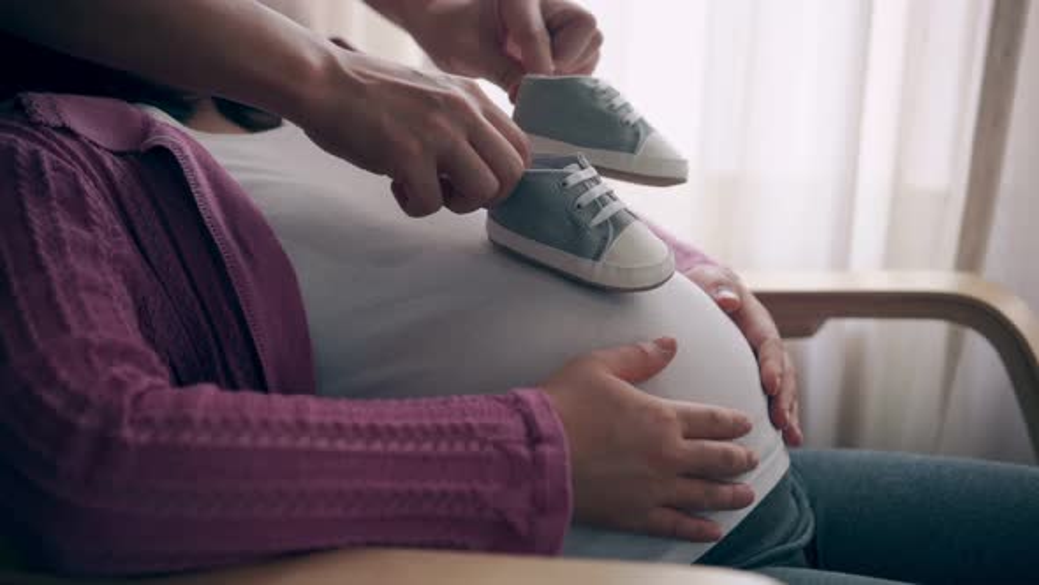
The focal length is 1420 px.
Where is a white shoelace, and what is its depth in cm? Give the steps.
Pixel: (592, 192)
Endpoints: (567, 166), (611, 215)
Apparent size = √((611 − 567)² + (215 − 166)²) = 66 px
True size ≈ 3.9 cm
Depth = focal length × true size ÷ apparent size = 1420 × 3.9 ÷ 66 = 83.9 cm
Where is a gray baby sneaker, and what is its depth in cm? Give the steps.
Pixel: (578, 228)
Endpoints: (513, 192), (670, 275)
Apparent size = √((670 − 513)² + (275 − 192)²) = 178 px
True size ≈ 10.3 cm
Depth = focal length × true size ÷ apparent size = 1420 × 10.3 ÷ 178 = 82.2 cm
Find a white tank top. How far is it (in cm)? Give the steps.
Pixel: (472, 311)
Endpoints: (150, 110), (784, 459)
Apparent size = √((784 − 150)² + (459 − 110)²) = 724 px
True size ≈ 42.3 cm
Depth = focal length × true size ÷ apparent size = 1420 × 42.3 ÷ 724 = 83.0 cm
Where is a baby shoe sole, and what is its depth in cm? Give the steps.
Pixel: (582, 265)
Endpoints: (488, 236), (661, 284)
Apparent size = √((661 − 488)² + (284 − 236)²) = 180 px
True size ≈ 10.3 cm
Depth = focal length × true size ÷ apparent size = 1420 × 10.3 ÷ 180 = 81.3 cm
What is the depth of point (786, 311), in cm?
109.5
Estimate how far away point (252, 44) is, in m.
0.728
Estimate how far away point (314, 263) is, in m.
0.839
